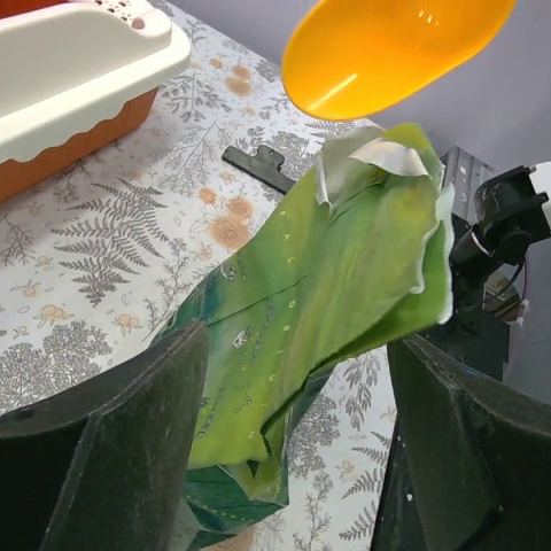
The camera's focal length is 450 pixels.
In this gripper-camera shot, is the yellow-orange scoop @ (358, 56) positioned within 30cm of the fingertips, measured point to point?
yes
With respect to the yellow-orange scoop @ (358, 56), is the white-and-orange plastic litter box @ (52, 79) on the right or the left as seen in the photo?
left
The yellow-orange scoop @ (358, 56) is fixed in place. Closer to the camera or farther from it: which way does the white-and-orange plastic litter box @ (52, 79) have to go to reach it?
closer
